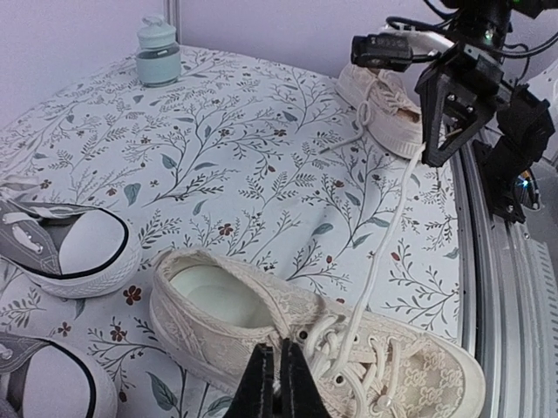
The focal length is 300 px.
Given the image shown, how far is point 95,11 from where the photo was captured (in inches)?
17.22

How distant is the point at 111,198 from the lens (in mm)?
285

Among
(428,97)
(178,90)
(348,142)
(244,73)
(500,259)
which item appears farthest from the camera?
(244,73)

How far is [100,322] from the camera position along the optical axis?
196 mm

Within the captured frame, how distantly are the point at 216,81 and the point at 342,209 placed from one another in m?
0.343

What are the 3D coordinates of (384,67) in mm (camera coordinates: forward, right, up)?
(239, 99, 125)

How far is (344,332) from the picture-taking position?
6.08 inches

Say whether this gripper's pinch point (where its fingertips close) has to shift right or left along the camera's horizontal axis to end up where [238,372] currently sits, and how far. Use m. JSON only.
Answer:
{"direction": "left", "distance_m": 0.021}

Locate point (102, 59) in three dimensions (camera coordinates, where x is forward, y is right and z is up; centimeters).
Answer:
(51.9, -37.9, 31.7)

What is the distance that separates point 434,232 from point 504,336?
141 millimetres

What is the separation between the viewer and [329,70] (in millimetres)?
612

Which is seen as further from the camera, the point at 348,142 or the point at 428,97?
the point at 348,142

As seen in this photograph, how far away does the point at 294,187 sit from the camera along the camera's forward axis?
12.84 inches

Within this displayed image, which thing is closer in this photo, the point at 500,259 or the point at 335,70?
the point at 500,259

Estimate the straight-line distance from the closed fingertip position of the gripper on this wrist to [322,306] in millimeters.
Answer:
77

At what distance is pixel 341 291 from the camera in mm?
244

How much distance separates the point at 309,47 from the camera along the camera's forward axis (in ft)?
1.941

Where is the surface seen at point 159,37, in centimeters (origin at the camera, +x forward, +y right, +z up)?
(40.9, -19.2, 27.4)

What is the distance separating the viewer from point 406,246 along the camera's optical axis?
28.6 centimetres

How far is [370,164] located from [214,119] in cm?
22.4

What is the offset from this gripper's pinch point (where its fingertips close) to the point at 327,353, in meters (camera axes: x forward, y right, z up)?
(0.052, 0.027, -0.028)

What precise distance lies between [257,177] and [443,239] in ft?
0.731

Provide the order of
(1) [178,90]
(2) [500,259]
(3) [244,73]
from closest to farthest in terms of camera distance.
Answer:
1. (2) [500,259]
2. (1) [178,90]
3. (3) [244,73]

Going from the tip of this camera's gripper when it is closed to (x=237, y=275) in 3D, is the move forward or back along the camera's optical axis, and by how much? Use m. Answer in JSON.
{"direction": "forward", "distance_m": 0.069}

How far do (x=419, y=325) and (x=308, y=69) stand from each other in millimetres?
580

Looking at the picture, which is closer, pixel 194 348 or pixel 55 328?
pixel 194 348

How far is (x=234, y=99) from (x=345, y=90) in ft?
0.633
